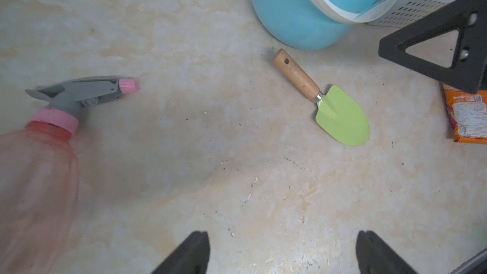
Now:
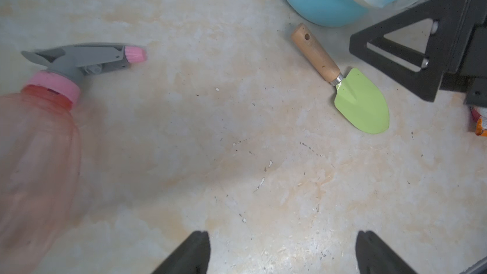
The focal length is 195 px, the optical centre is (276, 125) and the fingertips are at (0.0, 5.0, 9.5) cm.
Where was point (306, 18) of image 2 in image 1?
[285, 42]
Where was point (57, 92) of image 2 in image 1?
[57, 126]
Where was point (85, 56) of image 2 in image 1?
[82, 90]
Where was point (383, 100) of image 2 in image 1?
[362, 114]
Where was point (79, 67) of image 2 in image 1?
[77, 101]
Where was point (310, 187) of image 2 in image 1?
[295, 200]
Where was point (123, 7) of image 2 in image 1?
[117, 43]
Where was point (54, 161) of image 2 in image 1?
[54, 189]
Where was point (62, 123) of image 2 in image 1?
[61, 153]
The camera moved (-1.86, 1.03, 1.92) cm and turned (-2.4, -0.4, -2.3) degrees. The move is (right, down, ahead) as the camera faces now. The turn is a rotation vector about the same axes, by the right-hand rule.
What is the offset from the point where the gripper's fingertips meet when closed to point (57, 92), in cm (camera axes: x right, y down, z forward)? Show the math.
In image 1: (57, 126)
Lens distortion: small, but non-square pixels can throw off triangulation
Depth by eye ≈ 16.0 cm
Right of the camera ≈ -18.0 cm
Down from the camera ≈ -2.5 cm
Offset = (right, down, depth) − fingertips = (-18.0, -2.5, 16.0) − (0.0, 5.0, 9.5) = (-18.0, -7.5, 6.5) cm
Between the fingers? no
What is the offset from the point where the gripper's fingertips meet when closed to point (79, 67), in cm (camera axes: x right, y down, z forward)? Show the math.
In image 1: (77, 101)
Lens distortion: small, but non-square pixels can throw off triangulation
Depth by eye ≈ 17.6 cm
Right of the camera ≈ -17.8 cm
Down from the camera ≈ -4.9 cm
Offset = (right, down, depth) − fingertips = (-17.8, -4.9, 17.6) − (0.0, 5.0, 9.5) = (-17.8, -9.9, 8.1) cm
Between the fingers? no
